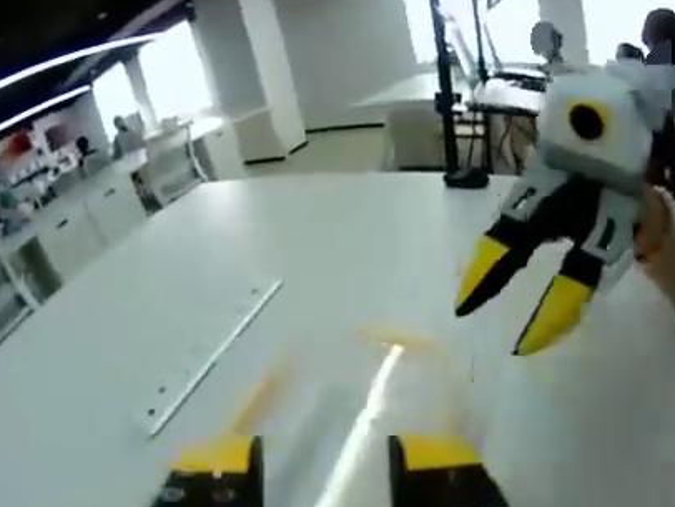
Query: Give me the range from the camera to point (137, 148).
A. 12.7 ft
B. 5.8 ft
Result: A. 12.7 ft
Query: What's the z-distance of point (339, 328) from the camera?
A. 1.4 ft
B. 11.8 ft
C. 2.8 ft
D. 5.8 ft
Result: A. 1.4 ft
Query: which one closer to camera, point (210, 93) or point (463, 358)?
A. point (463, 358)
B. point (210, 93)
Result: A. point (463, 358)
